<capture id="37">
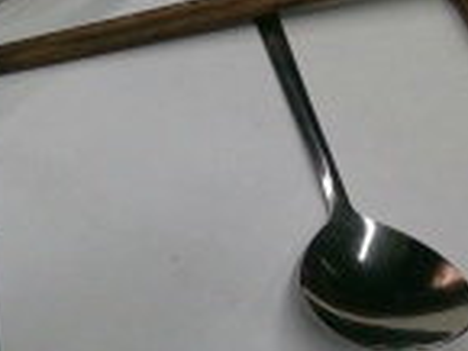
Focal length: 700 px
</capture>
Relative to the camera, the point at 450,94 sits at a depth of 0.219 metres.
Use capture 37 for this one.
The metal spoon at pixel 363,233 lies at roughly 0.167 metres from the camera.
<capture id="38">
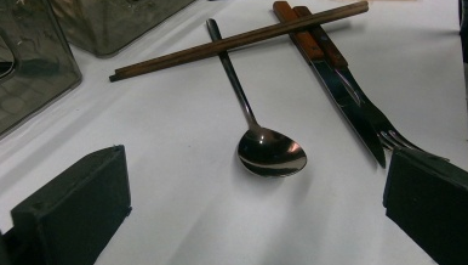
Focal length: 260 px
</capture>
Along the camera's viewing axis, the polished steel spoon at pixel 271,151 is 0.148 metres out.
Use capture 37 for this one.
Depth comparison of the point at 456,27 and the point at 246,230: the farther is the point at 456,27.
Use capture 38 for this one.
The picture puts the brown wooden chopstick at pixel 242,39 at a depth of 0.226 metres.
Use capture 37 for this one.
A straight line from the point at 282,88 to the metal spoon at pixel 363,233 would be 0.064 metres long.
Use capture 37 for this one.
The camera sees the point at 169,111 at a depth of 0.203 metres.
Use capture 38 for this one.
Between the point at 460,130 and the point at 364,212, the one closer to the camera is the point at 364,212.
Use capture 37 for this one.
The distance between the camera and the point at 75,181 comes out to 0.183 metres.
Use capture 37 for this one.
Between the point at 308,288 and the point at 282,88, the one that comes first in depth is the point at 308,288.
